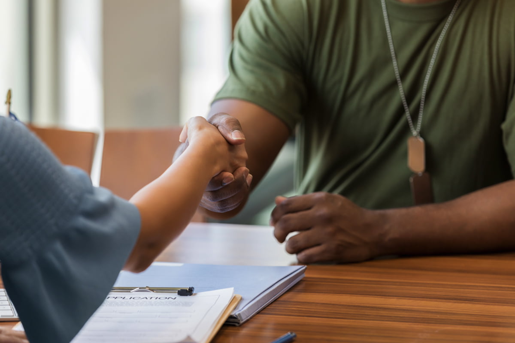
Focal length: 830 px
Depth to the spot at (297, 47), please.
1.33 m
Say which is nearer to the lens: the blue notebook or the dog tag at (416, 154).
The blue notebook
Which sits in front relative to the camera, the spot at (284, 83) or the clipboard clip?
The clipboard clip
